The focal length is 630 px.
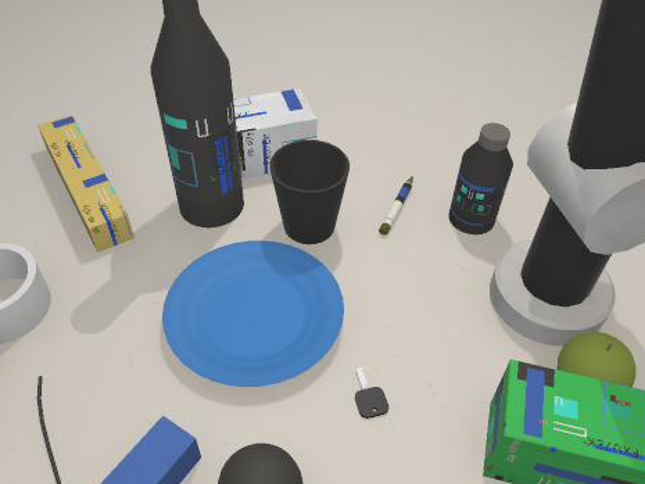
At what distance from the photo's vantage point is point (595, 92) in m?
0.452

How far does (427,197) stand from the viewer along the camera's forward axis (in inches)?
29.99

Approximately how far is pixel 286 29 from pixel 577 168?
0.647 m

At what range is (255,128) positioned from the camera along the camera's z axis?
0.732m

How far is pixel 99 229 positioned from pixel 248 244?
0.160 meters

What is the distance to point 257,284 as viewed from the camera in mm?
661

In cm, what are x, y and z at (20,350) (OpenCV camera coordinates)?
(-29.3, 10.5, 60.6)

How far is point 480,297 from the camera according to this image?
2.167 ft

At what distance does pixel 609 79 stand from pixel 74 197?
1.773ft

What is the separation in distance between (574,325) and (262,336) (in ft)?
0.979

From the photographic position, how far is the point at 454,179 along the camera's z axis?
2.574 ft

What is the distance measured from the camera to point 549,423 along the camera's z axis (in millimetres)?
481

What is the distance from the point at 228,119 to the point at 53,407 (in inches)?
12.53

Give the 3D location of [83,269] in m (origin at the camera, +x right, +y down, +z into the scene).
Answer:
(-0.257, 0.030, 0.675)

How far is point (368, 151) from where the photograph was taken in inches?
32.20

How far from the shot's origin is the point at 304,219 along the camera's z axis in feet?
2.195

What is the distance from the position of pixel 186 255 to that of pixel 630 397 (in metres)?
0.451

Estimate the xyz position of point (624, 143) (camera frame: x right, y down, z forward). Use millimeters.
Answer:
(220, -72, 463)

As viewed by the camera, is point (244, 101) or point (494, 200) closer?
point (494, 200)
